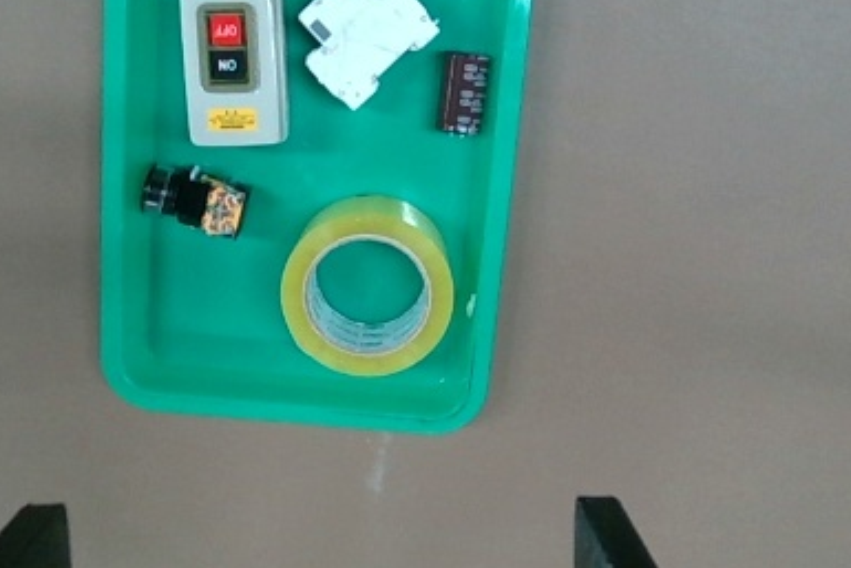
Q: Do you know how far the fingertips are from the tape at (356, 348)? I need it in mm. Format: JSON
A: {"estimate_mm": 402}
